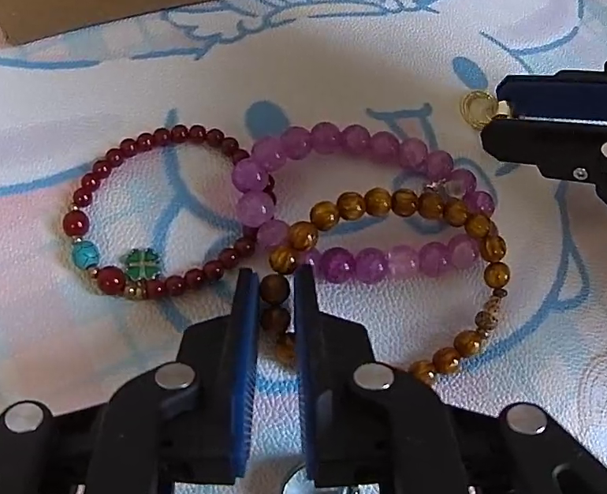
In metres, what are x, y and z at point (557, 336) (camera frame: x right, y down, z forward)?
(0.083, 0.032, 0.142)

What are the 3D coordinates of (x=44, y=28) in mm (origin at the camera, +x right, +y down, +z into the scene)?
(-97, -79, 149)

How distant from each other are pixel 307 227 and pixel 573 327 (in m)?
0.097

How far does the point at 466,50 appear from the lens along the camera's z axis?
0.619ft

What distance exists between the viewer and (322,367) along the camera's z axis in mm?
89

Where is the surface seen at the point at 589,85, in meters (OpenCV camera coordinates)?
(0.104, -0.053, 0.145)

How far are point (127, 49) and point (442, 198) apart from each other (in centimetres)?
12.2

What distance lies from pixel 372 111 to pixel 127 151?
0.277 feet

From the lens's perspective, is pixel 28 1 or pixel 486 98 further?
pixel 486 98

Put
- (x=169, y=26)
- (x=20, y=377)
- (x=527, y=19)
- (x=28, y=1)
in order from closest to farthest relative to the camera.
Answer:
(x=20, y=377), (x=28, y=1), (x=169, y=26), (x=527, y=19)

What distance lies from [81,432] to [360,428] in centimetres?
4.6

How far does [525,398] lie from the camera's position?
0.434ft

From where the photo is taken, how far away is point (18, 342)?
115 millimetres

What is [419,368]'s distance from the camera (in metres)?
0.128

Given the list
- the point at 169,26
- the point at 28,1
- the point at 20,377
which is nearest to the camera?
the point at 20,377

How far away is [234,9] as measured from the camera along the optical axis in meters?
0.172

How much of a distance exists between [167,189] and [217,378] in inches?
2.90

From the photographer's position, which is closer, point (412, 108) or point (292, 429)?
point (292, 429)

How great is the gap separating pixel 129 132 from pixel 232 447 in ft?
0.359

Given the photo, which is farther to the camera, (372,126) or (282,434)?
(372,126)

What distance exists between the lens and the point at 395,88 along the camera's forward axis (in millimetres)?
171

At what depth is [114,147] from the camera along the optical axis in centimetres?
14.3

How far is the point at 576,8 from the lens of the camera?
223mm
